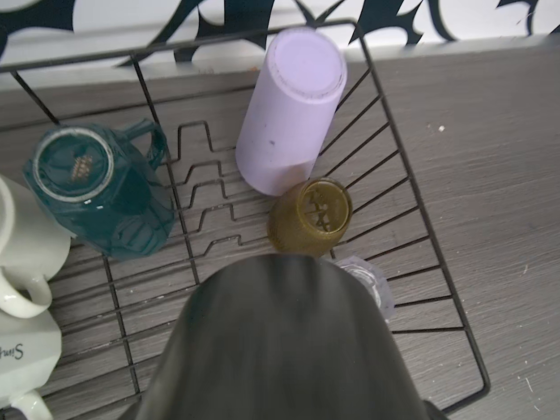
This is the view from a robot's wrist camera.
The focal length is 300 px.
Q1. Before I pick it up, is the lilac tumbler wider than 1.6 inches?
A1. yes

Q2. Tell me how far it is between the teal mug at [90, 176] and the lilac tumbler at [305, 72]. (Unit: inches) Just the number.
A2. 6.1

